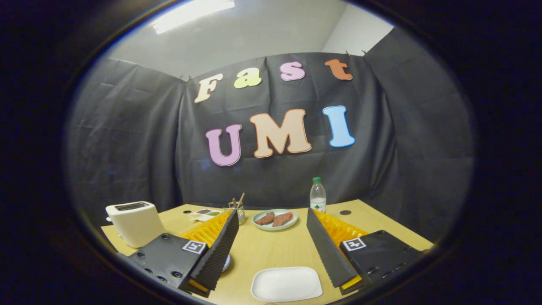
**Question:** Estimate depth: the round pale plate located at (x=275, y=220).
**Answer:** about 22.2 in

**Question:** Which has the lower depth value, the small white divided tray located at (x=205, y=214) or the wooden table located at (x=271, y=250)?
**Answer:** the wooden table

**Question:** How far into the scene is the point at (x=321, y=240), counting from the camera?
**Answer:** about 3.6 in

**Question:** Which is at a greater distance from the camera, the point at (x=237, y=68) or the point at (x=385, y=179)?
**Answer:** the point at (x=237, y=68)

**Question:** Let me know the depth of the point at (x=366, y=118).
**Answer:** about 30.8 in

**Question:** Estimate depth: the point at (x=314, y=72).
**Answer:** about 35.6 in

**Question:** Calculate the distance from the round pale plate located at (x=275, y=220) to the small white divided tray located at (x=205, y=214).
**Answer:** about 16.5 in

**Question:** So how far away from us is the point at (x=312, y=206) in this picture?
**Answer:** about 19.6 in

